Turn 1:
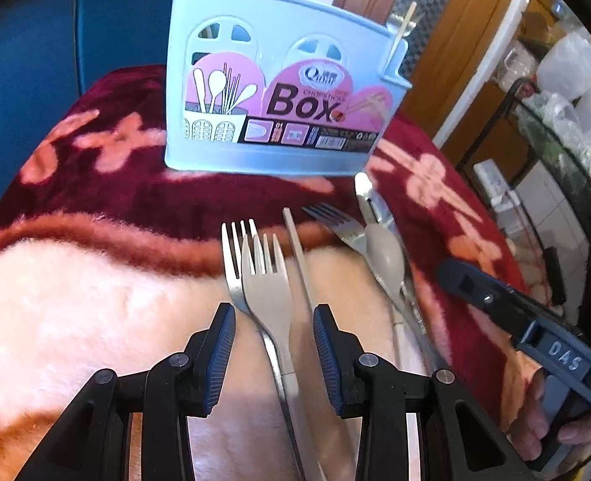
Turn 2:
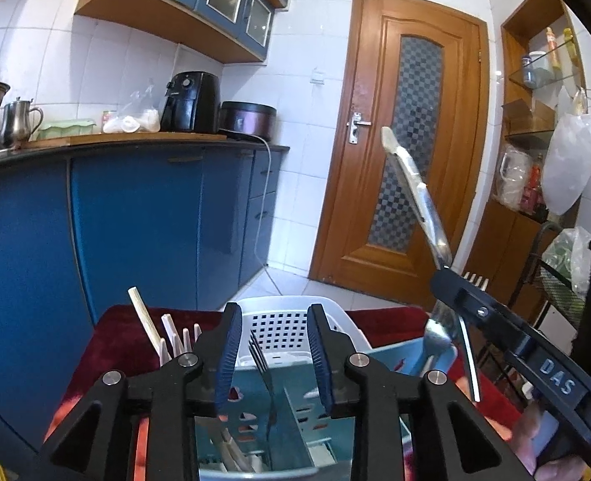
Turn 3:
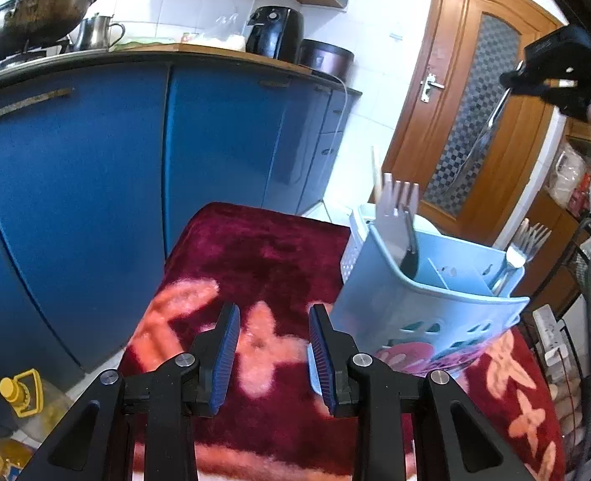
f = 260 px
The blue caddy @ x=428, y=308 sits 12.8 cm from the camera.
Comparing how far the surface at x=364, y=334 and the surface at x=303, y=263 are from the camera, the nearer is the surface at x=364, y=334.
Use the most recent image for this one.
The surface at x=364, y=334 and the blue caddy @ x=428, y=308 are 4.4 cm apart.
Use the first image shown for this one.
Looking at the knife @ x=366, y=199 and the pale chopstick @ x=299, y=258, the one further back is the knife.
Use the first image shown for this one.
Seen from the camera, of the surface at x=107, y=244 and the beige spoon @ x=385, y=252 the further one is the beige spoon @ x=385, y=252.
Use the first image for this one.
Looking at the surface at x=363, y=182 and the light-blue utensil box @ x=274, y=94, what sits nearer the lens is the light-blue utensil box @ x=274, y=94.
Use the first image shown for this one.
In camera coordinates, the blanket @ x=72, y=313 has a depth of 9.2 cm.
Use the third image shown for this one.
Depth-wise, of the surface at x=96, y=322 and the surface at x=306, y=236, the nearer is the surface at x=306, y=236.
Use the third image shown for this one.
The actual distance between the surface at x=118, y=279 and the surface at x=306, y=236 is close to 47.9 cm.
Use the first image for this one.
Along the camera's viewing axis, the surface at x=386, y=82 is 16.4 cm out.
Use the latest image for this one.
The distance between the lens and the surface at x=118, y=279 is 52.2 cm.
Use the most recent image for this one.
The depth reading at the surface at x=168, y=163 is 51.3 cm.
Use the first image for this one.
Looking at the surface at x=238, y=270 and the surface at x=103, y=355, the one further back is the surface at x=238, y=270.
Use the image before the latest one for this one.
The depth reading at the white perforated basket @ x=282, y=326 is 29.2 cm.
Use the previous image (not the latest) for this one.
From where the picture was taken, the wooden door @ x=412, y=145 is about 126.7 cm away.
